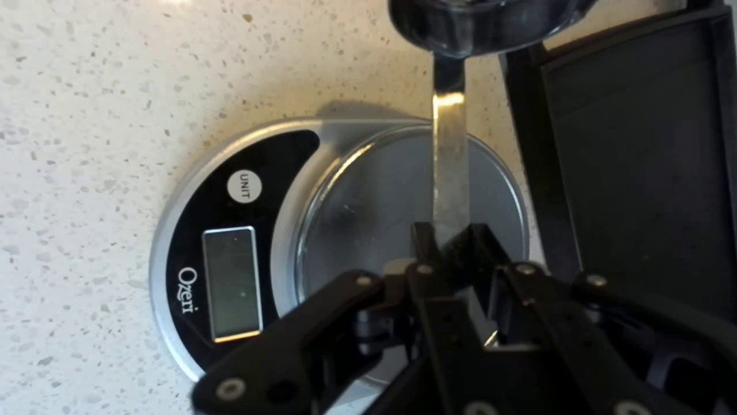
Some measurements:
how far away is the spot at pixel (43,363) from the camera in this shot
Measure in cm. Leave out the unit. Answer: 18.4
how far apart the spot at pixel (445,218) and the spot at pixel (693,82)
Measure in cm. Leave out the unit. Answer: 29.7
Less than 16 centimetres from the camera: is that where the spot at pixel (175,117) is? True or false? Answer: False.
